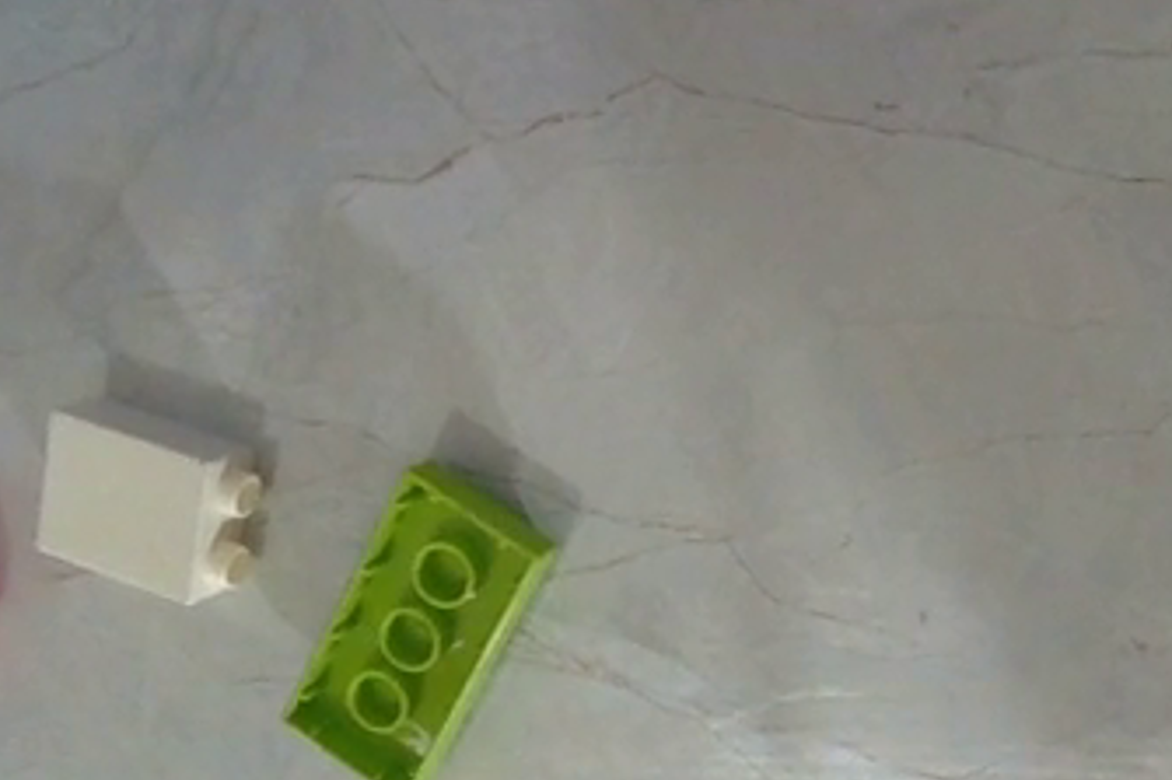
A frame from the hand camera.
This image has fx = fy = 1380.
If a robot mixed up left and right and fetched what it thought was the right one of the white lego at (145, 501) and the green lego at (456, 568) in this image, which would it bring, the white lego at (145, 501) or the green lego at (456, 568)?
the white lego

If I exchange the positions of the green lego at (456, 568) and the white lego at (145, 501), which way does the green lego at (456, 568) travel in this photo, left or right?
left

